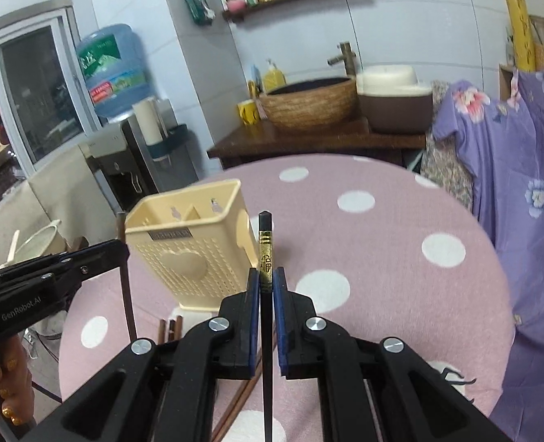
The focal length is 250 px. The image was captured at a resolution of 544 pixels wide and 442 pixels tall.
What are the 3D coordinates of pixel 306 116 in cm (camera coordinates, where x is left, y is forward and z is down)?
(-11.4, 75.7, -33.6)

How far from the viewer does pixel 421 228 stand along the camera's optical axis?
1.133 ft

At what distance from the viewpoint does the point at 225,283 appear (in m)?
0.281

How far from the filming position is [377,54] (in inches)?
33.40

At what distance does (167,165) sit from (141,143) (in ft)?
0.462

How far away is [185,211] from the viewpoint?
0.990ft

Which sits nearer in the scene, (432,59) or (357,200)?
(357,200)

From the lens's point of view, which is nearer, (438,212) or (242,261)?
(242,261)

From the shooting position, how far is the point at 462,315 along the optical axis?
0.216 m

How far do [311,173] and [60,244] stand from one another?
2.476 feet

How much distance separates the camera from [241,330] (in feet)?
0.262

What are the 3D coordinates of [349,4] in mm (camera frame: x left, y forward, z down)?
(-341, 735, -919)

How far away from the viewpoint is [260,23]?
92.6 cm

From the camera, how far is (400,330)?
0.235 metres

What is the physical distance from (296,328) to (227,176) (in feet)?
2.081

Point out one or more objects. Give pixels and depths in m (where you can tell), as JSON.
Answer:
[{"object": "gold band", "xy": [266, 250]}, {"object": "holder", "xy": [187, 254], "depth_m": 0.251}]

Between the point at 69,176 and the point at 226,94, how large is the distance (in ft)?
2.661

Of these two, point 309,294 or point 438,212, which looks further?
point 438,212
